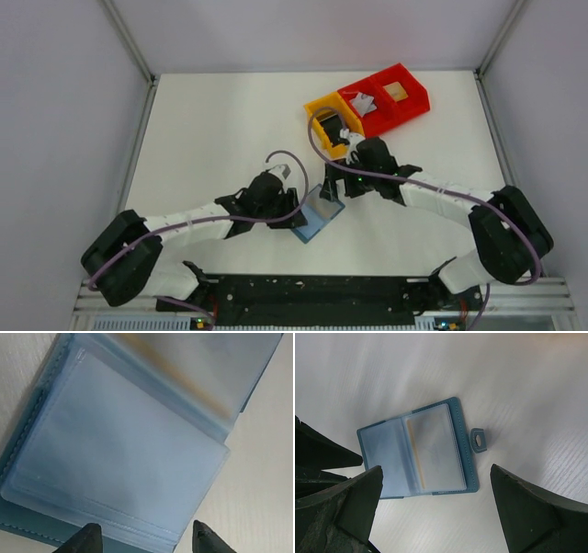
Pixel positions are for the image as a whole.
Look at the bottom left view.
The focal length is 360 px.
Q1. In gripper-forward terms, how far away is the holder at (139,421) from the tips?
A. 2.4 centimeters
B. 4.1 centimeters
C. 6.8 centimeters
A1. B

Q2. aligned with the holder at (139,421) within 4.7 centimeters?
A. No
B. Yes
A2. B

